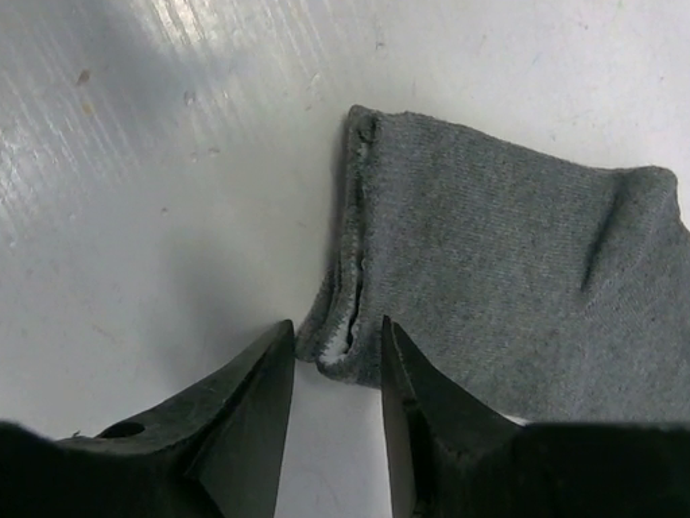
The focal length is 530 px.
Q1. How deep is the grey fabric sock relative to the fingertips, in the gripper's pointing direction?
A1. 27 mm along the approach axis.

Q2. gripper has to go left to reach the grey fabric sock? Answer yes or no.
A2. no

